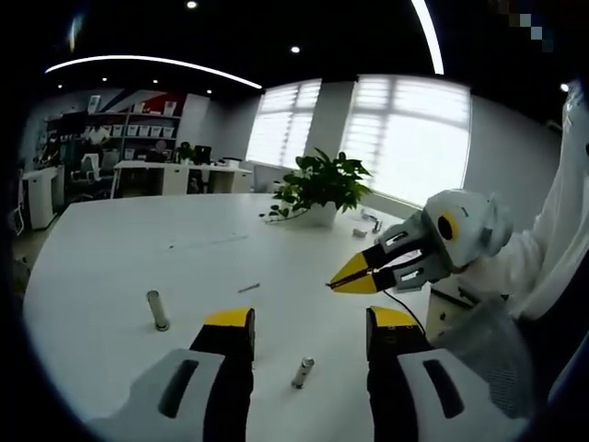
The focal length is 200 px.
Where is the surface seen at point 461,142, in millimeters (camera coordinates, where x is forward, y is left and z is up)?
(1647, -1867, 998)

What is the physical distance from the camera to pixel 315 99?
9.407ft

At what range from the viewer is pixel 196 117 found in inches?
157.11

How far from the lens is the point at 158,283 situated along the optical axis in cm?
28.6

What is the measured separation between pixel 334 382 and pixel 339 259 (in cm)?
42.2

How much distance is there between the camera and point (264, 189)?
1725 millimetres

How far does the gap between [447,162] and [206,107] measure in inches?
218.39

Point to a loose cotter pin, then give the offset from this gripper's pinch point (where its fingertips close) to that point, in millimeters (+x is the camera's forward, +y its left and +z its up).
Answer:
(248, 287), offset (254, 124, -69)

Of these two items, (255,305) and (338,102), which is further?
(338,102)

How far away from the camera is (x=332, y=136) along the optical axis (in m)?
2.65

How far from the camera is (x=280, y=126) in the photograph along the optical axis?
11.120 feet

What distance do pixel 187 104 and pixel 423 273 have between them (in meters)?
5.72

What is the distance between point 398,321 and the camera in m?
0.08

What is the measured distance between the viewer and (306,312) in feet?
1.12

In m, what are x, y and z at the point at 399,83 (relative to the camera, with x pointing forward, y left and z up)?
(1.968, -1.299, 1.981)

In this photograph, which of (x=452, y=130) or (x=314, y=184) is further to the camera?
(x=452, y=130)

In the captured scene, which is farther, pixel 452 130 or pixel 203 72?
pixel 203 72

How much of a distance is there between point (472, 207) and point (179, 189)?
9.834ft

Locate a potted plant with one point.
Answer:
(317, 189)
